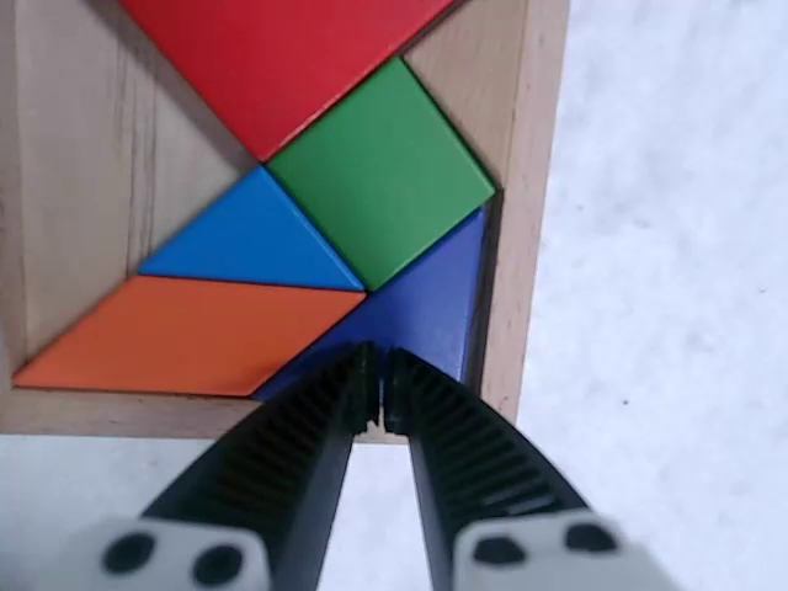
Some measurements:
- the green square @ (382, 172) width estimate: 34 millimeters
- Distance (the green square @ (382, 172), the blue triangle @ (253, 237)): 30 millimeters
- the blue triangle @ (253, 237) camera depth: 115 millimeters
